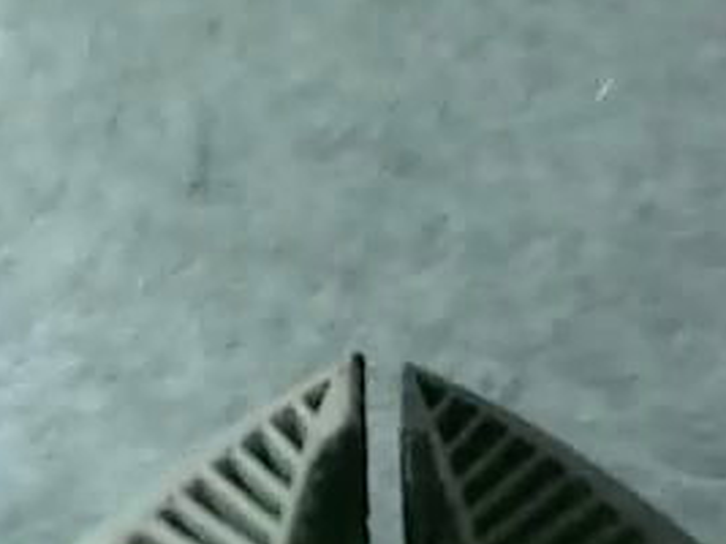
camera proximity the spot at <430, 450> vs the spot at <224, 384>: The spot at <430, 450>
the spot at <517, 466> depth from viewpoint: 0.116 meters
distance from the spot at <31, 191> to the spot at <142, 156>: 0.027 meters
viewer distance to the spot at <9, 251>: 0.298 meters
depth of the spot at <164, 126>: 0.304 meters
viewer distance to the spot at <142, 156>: 0.301 meters
